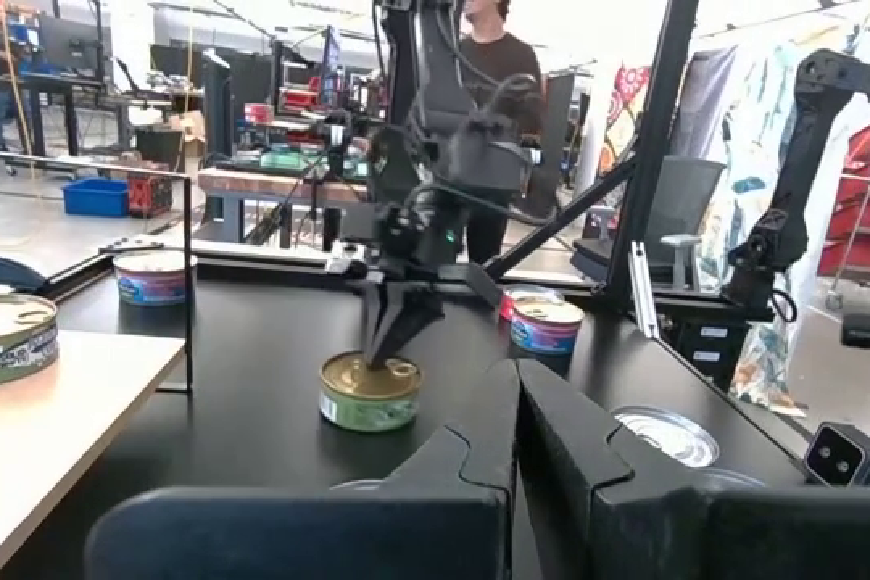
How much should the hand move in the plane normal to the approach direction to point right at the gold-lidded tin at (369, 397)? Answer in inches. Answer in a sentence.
The alignment correction needed for the gold-lidded tin at (369, 397) in gripper coordinates is 3.8 in to the left and 6.8 in down.
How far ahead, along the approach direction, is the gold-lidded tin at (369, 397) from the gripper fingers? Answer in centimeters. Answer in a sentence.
Along the gripper's pointing direction, the gold-lidded tin at (369, 397) lies ahead of the fingertips by 28.3 cm.
